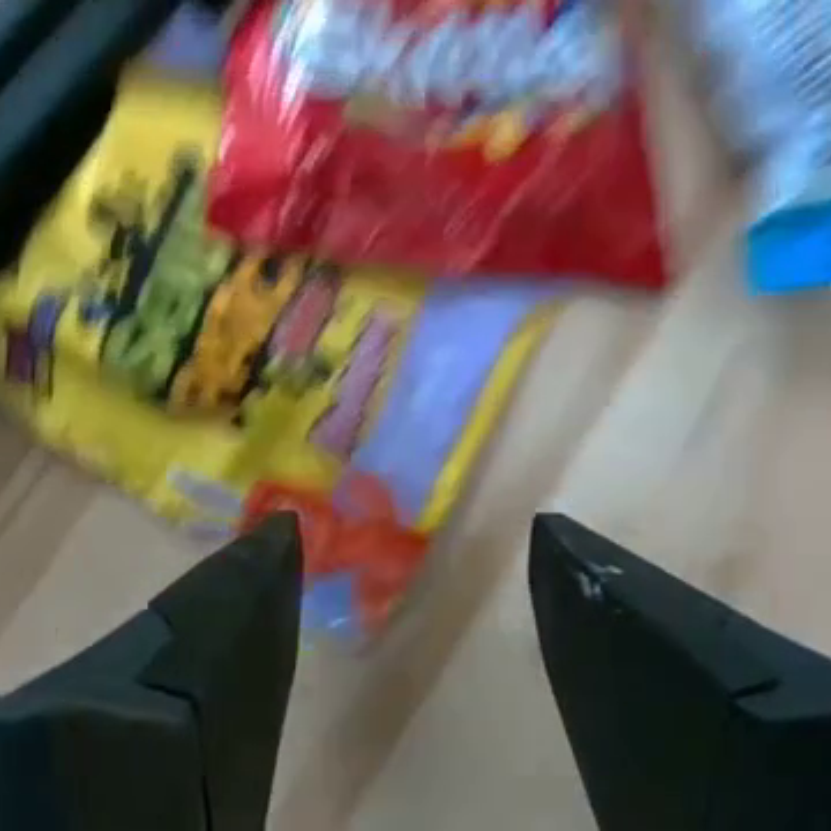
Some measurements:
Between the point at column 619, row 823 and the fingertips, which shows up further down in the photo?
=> The point at column 619, row 823
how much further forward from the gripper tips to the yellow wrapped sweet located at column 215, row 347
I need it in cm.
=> 1.4 centimeters
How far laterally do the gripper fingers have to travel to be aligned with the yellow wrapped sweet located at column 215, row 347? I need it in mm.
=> Left 31 millimeters
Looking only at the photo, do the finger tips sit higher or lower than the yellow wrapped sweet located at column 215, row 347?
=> Lower
